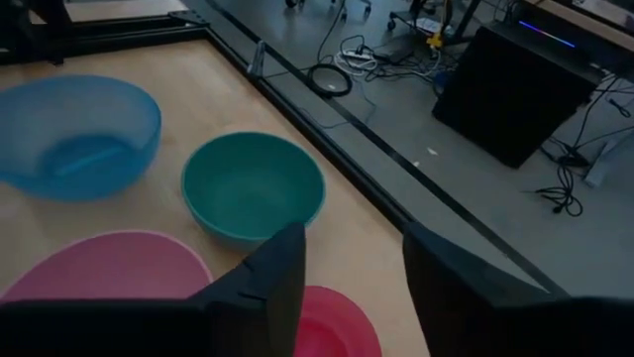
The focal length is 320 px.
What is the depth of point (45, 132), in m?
0.40
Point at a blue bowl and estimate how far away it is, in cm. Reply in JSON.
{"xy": [80, 120], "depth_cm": 42.2}
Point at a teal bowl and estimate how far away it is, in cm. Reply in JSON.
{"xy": [254, 186], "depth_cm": 41.0}
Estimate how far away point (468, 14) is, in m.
2.54
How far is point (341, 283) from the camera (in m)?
0.37
